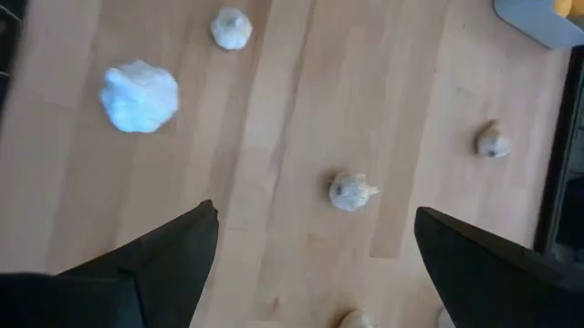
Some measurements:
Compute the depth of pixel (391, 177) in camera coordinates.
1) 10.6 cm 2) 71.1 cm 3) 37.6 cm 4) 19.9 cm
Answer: 3
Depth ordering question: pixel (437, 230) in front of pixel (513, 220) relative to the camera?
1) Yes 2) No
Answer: 1
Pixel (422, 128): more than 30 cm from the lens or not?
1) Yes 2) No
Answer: 1
